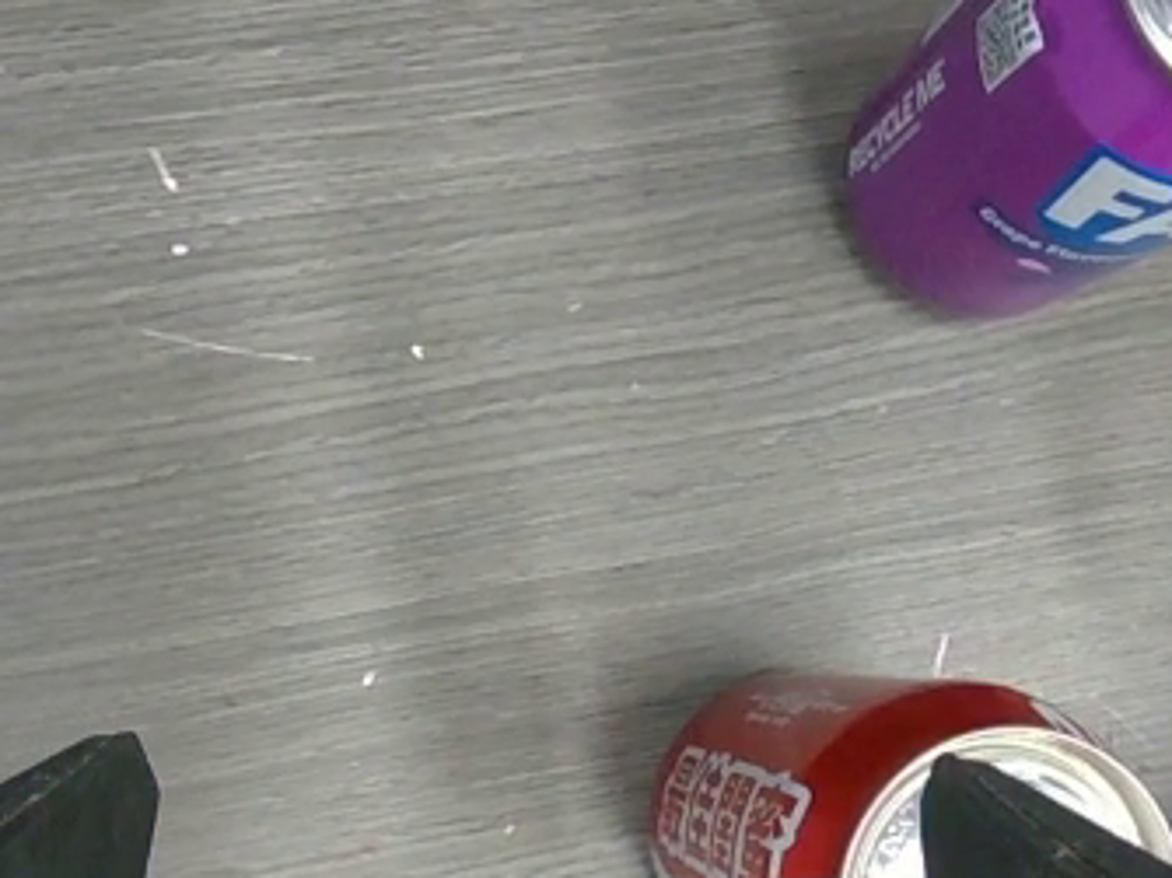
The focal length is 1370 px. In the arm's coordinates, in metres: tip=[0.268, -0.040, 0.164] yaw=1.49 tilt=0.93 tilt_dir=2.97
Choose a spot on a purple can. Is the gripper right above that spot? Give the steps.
Purple can: at (1149, 33)
Where the gripper would land: (456, 726)
Error right in the image ≈ 0.097 m
Error up in the image ≈ 0.108 m
Image right, in the arm's axes = (cos(yaw), sin(yaw)) = (cos(1.49), sin(1.49)) = (0.081, 0.997)
Image up, in the arm's axes = (-sin(yaw), cos(yaw)) = (-0.997, 0.081)
Move = error right × image right + error up × image up = 0.097 × (0.081, 0.997) + 0.108 × (-0.997, 0.081) = (-0.100, 0.105) m
Target = tip + move = (0.268, -0.040) + (-0.100, 0.105) = (0.168, 0.065) m
Distance to move = √((-0.100)² + 0.105²) = 0.145 m
Lined up (within 0.02 m)? 0.145 ≥ 0.02, so no
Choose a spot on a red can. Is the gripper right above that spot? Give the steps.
Red can: at (834, 851)
Where the gripper would land: (456, 726)
Error right in the image ≈ 0.048 m
Error up in the image ≈ -0.014 m
Image right, in the arm's axes = (cos(yaw), sin(yaw)) = (cos(1.49), sin(1.49)) = (0.081, 0.997)
Image up, in the arm's axes = (-sin(yaw), cos(yaw)) = (-0.997, 0.081)
Move = error right × image right + error up × image up = 0.048 × (0.081, 0.997) + (-0.014) × (-0.997, 0.081) = (0.018, 0.047) m
Target = tip + move = (0.268, -0.040) + (0.018, 0.047) = (0.286, 0.007) m
Distance to move = √(0.018² + 0.047²) = 0.050 m
Lined up (within 0.02 m)? 0.050 ≥ 0.02, so no
